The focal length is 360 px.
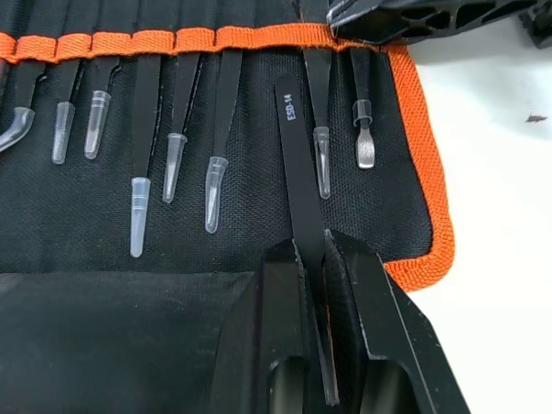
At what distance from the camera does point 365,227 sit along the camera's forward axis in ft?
0.364

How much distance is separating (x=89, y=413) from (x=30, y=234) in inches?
2.35

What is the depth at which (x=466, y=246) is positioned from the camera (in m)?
0.114

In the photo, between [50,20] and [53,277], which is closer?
[53,277]

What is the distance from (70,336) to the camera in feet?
0.341

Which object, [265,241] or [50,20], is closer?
[265,241]

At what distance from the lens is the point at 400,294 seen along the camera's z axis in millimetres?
69

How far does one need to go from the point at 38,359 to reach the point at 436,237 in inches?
4.82

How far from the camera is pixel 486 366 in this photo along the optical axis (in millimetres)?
106

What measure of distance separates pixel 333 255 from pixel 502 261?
0.222 ft

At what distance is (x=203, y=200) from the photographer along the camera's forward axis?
0.116 m

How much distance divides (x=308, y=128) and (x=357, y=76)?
0.027 metres

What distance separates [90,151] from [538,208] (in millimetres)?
154

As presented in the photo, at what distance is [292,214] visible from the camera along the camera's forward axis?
0.108m

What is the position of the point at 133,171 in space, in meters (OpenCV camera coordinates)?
(-0.047, -0.012, 0.120)

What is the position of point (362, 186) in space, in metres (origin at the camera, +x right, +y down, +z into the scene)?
(0.028, -0.007, 0.116)

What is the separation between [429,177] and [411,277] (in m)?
0.035

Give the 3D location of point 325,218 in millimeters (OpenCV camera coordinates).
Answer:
(15, 3, 111)

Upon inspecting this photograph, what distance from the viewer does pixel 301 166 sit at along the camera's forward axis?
11.5 centimetres

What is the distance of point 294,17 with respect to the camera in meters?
0.136
